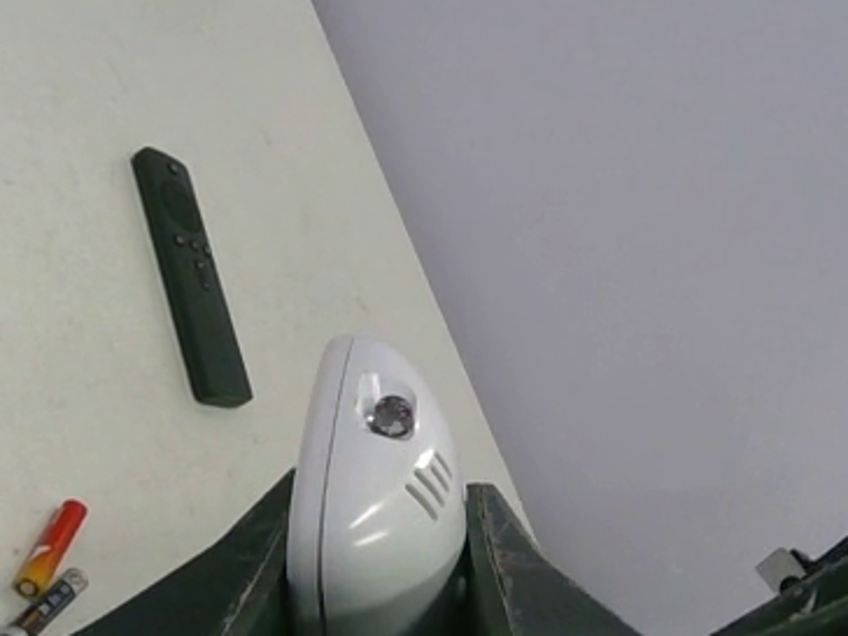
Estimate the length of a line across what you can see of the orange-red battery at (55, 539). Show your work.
Physical size ≈ 4.2 cm
Edge pixels: (23, 597), (77, 502)
Size in the image = sqrt((77 - 23)^2 + (597 - 502)^2) = 109 px
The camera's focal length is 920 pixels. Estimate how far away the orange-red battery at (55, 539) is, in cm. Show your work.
Depth = focal length * physical size / size in the image = 920 * 4.2 / 109 = 35.4 cm
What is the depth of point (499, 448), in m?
0.902
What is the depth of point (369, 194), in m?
0.839
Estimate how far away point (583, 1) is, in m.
0.864
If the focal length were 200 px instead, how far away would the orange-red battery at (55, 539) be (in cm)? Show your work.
Depth = focal length * physical size / size in the image = 200 * 4.2 / 109 = 7.7 cm
